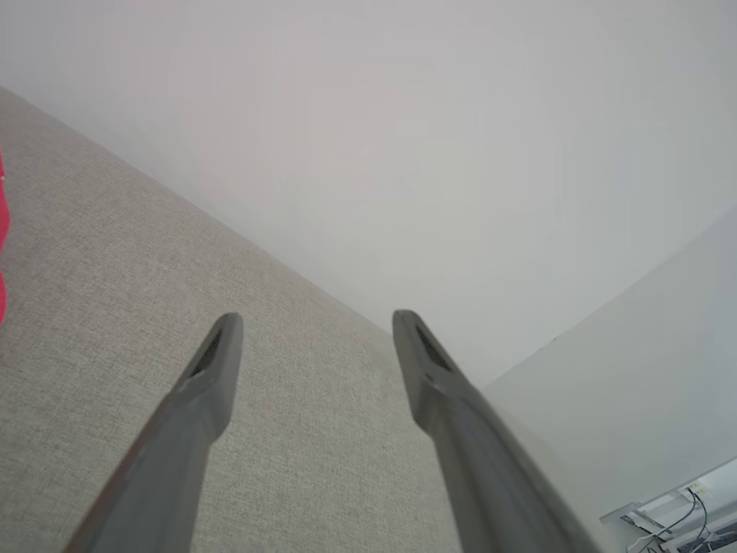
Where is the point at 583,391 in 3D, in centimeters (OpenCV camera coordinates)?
(50.9, 27.4, 93.3)

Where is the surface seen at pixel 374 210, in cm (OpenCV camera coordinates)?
(0.8, -10.4, 61.3)

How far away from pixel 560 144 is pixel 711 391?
0.684 meters

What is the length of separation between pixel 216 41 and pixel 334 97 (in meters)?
0.164

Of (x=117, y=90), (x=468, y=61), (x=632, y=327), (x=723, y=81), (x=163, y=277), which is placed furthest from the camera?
(x=632, y=327)

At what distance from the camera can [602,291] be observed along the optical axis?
2.574 feet

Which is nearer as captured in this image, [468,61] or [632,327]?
[468,61]

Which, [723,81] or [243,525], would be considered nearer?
[243,525]

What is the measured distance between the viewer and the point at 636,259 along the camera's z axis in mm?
757

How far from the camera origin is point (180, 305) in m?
0.265

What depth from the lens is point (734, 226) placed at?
759 mm

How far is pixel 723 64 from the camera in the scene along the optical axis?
599mm

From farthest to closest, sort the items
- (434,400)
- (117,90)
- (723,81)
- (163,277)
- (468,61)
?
(723,81), (468,61), (117,90), (163,277), (434,400)

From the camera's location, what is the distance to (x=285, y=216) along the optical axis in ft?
1.931

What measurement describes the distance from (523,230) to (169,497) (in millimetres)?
703

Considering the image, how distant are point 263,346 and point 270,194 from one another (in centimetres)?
33.2

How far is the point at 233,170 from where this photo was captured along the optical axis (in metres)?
0.537

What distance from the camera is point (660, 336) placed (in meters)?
0.882

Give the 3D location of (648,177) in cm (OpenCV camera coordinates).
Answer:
(46.4, -16.4, 67.5)

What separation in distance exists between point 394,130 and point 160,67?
1.059 feet

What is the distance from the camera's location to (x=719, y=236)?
30.23 inches

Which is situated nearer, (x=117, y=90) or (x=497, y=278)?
(x=117, y=90)

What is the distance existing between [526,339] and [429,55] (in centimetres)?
57.7
